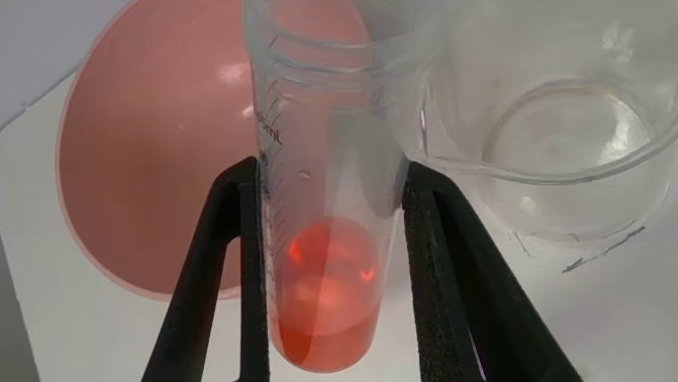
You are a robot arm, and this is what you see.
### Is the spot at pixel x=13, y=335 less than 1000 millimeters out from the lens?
yep

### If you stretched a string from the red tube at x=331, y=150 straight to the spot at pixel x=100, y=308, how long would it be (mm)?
~278 millimeters

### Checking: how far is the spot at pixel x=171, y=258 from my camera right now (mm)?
~289 millimeters

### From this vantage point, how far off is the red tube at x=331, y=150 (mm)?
~109 millimeters

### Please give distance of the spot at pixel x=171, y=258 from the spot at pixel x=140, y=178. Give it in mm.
~48 millimeters

